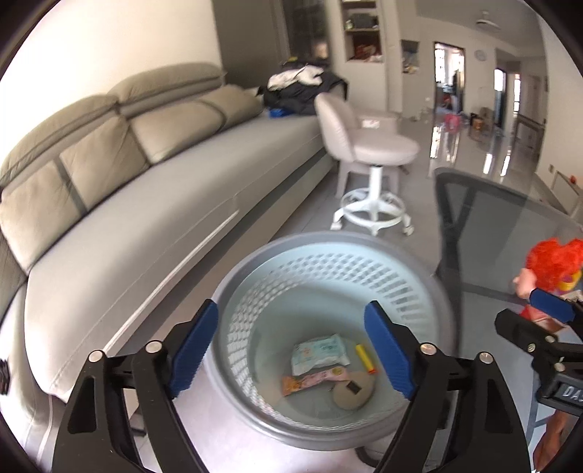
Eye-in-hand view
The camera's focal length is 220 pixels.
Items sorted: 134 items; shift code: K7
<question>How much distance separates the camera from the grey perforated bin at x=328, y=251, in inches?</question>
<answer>12.4</answer>
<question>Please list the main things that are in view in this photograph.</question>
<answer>The photograph shows a long cushioned sofa, a round container holding a few small items, a wheeled seat, a dark table, a red-orange object in a hand and black and blue gripper fingers.</answer>
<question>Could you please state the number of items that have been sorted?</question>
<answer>134 items</answer>
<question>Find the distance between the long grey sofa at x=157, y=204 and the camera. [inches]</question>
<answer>16.6</answer>
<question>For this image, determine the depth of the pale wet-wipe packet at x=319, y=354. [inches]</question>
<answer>15.3</answer>
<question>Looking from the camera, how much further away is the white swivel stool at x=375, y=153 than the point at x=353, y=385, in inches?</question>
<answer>12.8</answer>
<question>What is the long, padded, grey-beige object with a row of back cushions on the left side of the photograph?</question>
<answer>It is a sofa.</answer>
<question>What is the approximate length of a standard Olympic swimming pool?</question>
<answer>50 metres</answer>
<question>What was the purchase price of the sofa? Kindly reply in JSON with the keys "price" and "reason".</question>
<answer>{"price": null, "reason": "The price of the sofa cannot be determined from the photograph."}</answer>
